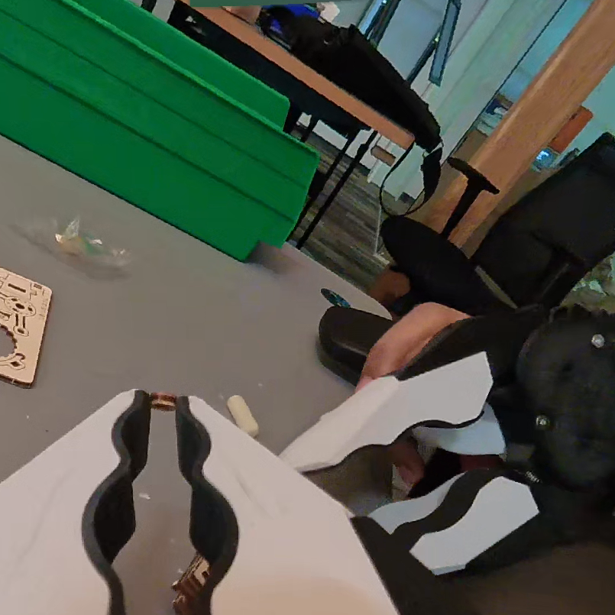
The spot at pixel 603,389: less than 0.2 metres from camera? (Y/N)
N
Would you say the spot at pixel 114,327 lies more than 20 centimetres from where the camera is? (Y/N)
Y
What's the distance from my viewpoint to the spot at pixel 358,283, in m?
Approximately 3.610 metres
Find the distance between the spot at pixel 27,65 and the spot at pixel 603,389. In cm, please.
Approximately 41.2 centimetres
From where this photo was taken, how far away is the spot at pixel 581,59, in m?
Approximately 2.748 metres
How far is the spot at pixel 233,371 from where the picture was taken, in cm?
Approximately 37.6 centimetres
